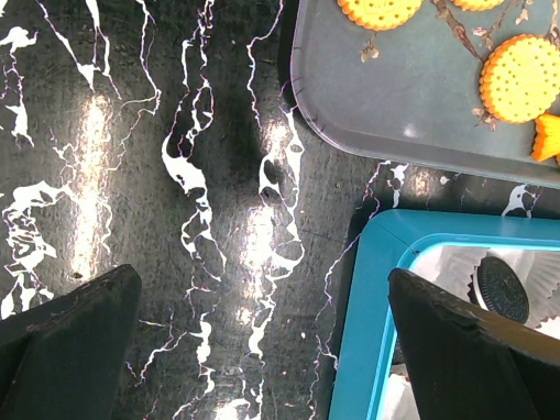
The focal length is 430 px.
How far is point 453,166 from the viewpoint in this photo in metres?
0.249

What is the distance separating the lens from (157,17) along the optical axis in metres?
0.215

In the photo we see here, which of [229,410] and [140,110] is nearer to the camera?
[140,110]

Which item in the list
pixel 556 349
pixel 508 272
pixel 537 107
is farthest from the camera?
pixel 508 272

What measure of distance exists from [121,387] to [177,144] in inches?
6.16

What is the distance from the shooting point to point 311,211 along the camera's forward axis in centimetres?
25.7

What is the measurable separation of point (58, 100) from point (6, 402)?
18.2 cm

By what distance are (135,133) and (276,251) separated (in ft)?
0.342

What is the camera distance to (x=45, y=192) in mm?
226

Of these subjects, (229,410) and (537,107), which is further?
(229,410)

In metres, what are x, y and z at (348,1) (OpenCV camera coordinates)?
(0.034, -0.104, 0.215)

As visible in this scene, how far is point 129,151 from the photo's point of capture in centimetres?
22.8

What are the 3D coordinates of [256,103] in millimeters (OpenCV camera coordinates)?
(-13, -58, 235)

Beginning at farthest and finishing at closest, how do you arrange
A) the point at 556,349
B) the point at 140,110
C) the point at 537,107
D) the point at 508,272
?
1. the point at 508,272
2. the point at 537,107
3. the point at 140,110
4. the point at 556,349

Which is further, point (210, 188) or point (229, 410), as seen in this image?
point (229, 410)

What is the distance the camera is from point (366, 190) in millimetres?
260

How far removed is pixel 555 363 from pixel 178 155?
20.1cm

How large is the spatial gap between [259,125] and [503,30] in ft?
0.485

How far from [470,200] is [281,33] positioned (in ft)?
0.514

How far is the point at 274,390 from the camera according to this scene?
28.5 cm

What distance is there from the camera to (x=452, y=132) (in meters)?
0.256

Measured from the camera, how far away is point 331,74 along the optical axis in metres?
0.234

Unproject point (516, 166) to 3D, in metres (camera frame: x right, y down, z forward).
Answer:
(0.145, -0.027, 0.265)
